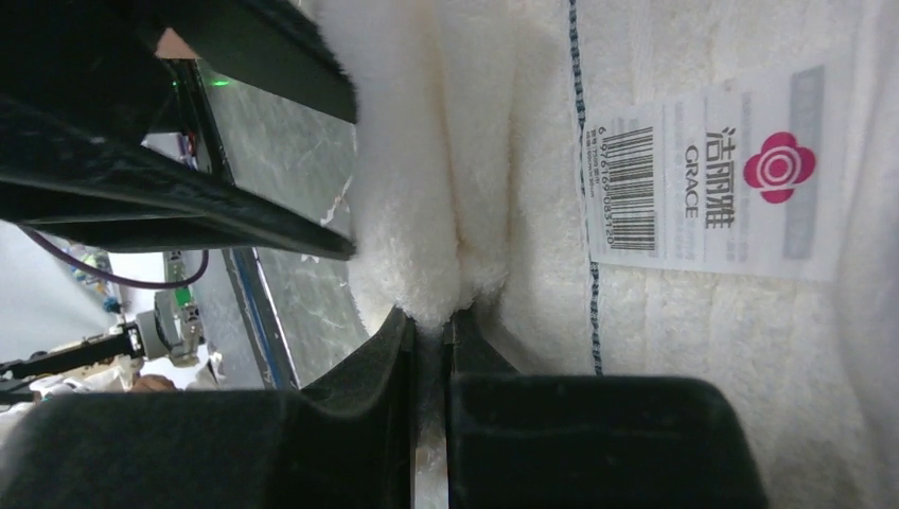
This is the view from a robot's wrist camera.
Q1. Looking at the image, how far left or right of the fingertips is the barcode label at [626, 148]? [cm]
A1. right: 3.8 cm

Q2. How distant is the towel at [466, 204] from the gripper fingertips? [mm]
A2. 44 mm

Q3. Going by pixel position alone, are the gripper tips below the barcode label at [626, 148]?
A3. yes

